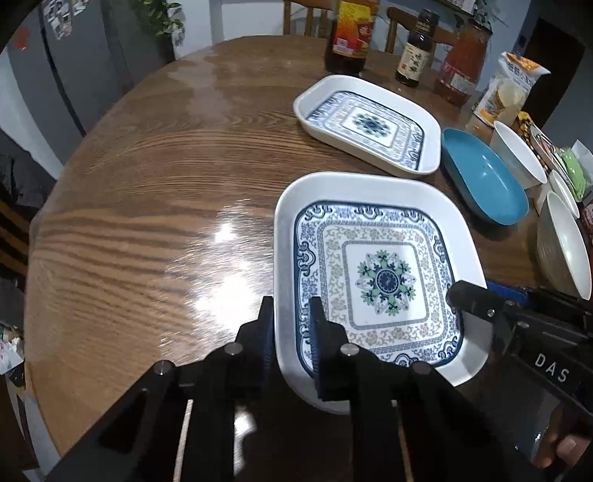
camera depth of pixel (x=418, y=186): 163 mm
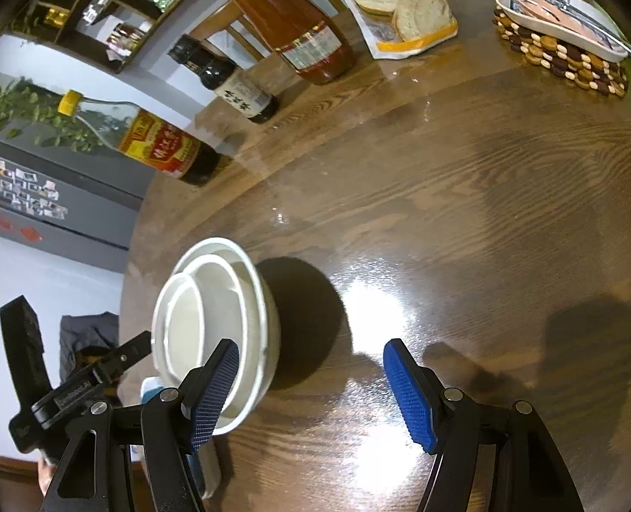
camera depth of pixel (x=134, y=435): 57 mm
